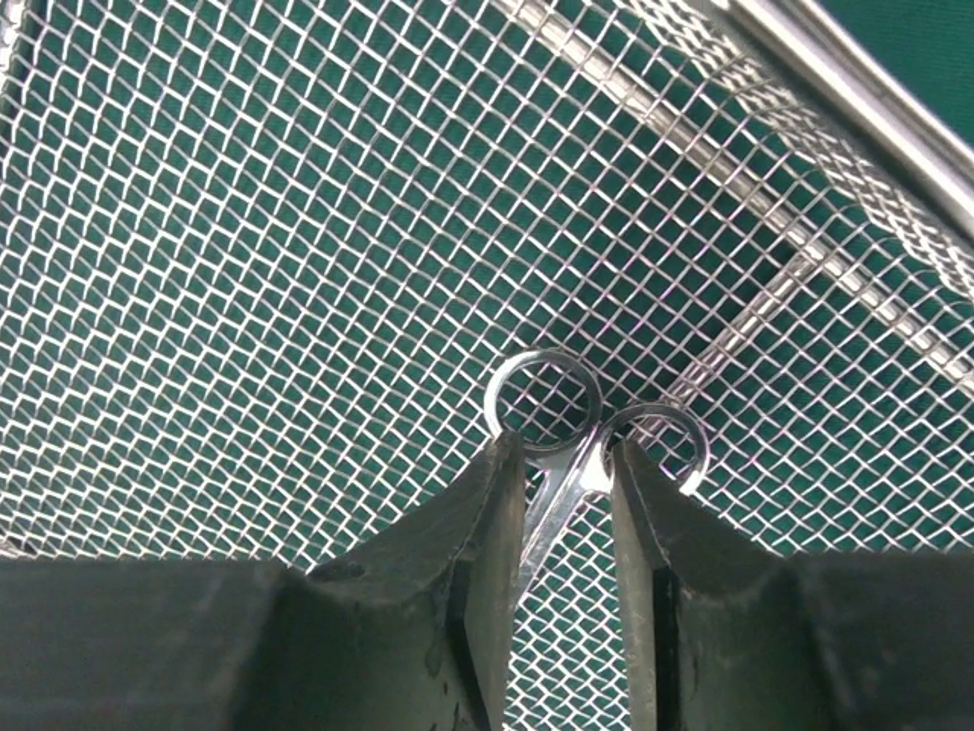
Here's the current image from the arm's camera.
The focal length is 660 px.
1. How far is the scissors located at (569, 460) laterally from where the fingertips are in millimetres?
1 mm to the right
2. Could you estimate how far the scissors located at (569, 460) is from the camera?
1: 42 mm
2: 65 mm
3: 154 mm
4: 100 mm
3: 154 mm
